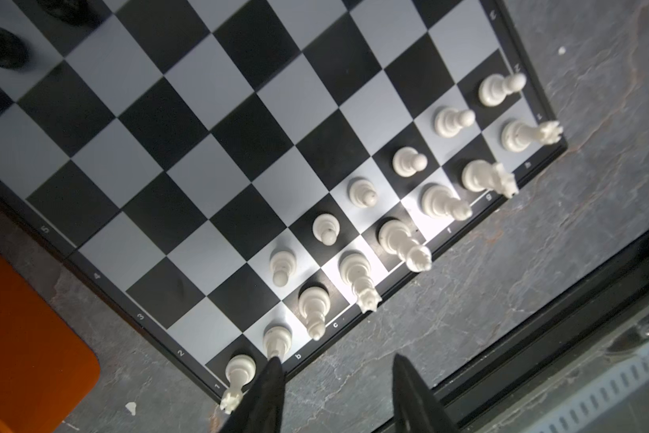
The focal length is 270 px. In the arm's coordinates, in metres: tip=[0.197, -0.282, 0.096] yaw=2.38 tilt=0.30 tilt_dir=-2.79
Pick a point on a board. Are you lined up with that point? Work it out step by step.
Board: pixel (190, 123)
Where the gripper would land: (320, 277)
Gap right in the image ~ -0.068 m
Gap up in the image ~ 0.084 m
Image right, in the arm's axes = (cos(yaw), sin(yaw)) = (cos(2.38), sin(2.38)) = (-0.724, 0.690)
Image up, in the arm's axes = (-sin(yaw), cos(yaw)) = (-0.690, -0.724)
Move = gap right * image right + gap up * image up = -0.068 * (-0.724, 0.690) + 0.084 * (-0.690, -0.724) = (-0.009, -0.108) m
Target = tip + move = (0.197, -0.282) + (-0.009, -0.108) = (0.188, -0.390) m
Length of the move = sqrt((-0.009)**2 + (-0.108)**2) = 0.108 m
Lined up (within 0.02 m)? 0.108 >= 0.02, so no
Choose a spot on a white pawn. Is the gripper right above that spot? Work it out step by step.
White pawn: pixel (497, 86)
Where the gripper would land: (320, 277)
Gap right in the image ~ 0.099 m
Gap up in the image ~ 0.104 m
Image right, in the arm's axes = (cos(yaw), sin(yaw)) = (cos(2.38), sin(2.38)) = (-0.724, 0.690)
Image up, in the arm's axes = (-sin(yaw), cos(yaw)) = (-0.690, -0.724)
Move = gap right * image right + gap up * image up = 0.099 * (-0.724, 0.690) + 0.104 * (-0.690, -0.724) = (-0.143, -0.007) m
Target = tip + move = (0.197, -0.282) + (-0.143, -0.007) = (0.054, -0.289) m
Length of the move = sqrt((-0.143)**2 + (-0.007)**2) = 0.143 m
Lined up (within 0.02 m)? 0.143 >= 0.02, so no
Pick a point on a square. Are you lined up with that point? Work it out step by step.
Square: pixel (299, 109)
Where the gripper would land: (320, 277)
Gap right in the image ~ -0.011 m
Gap up in the image ~ 0.092 m
Image right, in the arm's axes = (cos(yaw), sin(yaw)) = (cos(2.38), sin(2.38)) = (-0.724, 0.690)
Image up, in the arm's axes = (-sin(yaw), cos(yaw)) = (-0.690, -0.724)
Move = gap right * image right + gap up * image up = -0.011 * (-0.724, 0.690) + 0.092 * (-0.690, -0.724) = (-0.056, -0.074) m
Target = tip + move = (0.197, -0.282) + (-0.056, -0.074) = (0.141, -0.356) m
Length of the move = sqrt((-0.056)**2 + (-0.074)**2) = 0.093 m
Lined up (within 0.02 m)? 0.093 >= 0.02, so no
